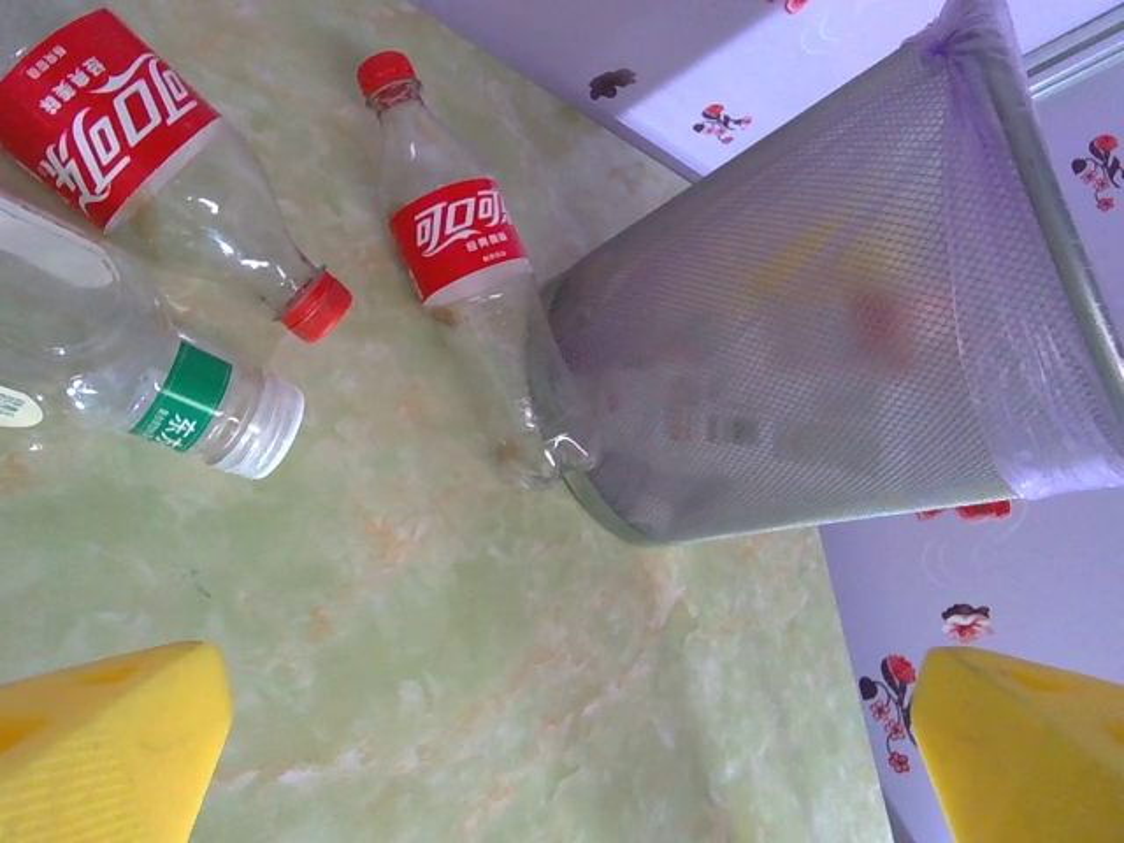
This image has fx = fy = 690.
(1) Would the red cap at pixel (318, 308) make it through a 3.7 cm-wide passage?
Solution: yes
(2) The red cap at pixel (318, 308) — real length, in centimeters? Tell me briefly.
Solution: About 2.8 cm.
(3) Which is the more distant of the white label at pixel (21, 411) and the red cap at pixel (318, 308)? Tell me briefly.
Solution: The red cap, I'd say.
